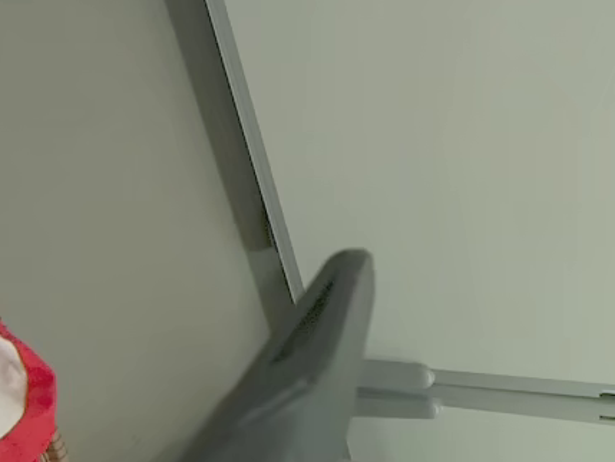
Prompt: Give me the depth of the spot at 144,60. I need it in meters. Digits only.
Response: 0.756

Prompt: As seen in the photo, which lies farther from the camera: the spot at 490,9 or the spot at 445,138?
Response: spot at 445,138

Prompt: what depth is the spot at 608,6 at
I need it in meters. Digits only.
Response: 0.575

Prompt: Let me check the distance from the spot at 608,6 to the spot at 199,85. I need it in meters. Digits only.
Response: 0.461

